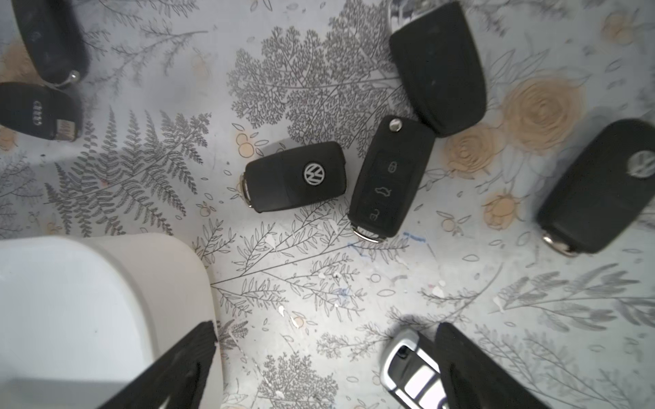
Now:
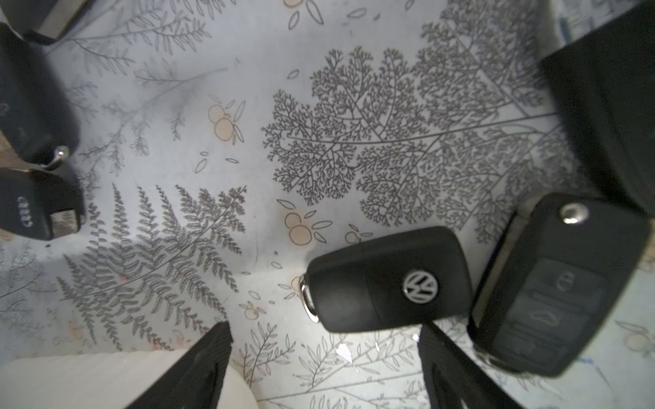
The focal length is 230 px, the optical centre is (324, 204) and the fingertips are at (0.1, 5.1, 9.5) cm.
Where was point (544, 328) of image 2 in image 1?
[383, 198]
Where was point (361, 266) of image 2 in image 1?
[279, 160]
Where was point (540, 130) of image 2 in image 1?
[393, 86]
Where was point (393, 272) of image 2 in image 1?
[298, 164]
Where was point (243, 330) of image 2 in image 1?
[197, 225]
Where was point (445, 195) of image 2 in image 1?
[339, 124]
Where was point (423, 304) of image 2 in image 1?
[315, 185]
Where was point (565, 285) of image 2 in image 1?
[392, 169]
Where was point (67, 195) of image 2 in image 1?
[71, 109]
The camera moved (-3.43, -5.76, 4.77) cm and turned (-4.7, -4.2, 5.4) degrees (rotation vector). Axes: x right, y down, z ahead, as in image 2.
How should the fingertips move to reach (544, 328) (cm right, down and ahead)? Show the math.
Same point in image 1: (383, 198)
Lens distortion: small
Without the rotation = (383, 198) rotated by (4.7, 4.2, -5.4) degrees = (400, 172)
Disparity in y = 172 - 328 = -156 px
Pixels from centre = 172 - 204 = -32 px
Depth = (focal length * move down - pixels from centre * move ahead) / disparity = (230 * (-5.76) - (-32) * 4.77) / (-156) = (-1324.8 - (-152.64)) / (-156) = -1172.16 / (-156) = 7.5 cm
Right of the camera ≈ 7.2 cm
Down from the camera ≈ 3.8 cm
From the fingertips = (right, down, depth) - fingertips = (7.2, 3.8, 7.5) - (0.1, 5.1, 9.5) = (7.1, -1.3, -2.0) cm
Between the fingers? no
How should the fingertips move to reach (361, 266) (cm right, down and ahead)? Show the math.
Same point in image 1: (279, 160)
Lens distortion: small, but non-square pixels can throw off triangulation
Depth by eye ≈ 9.2 cm
Right of the camera ≈ 1.5 cm
Down from the camera ≈ 2.3 cm
From the fingertips = (right, down, depth) - fingertips = (1.5, 2.3, 9.2) - (0.1, 5.1, 9.5) = (1.4, -2.8, -0.3) cm
Between the fingers? no
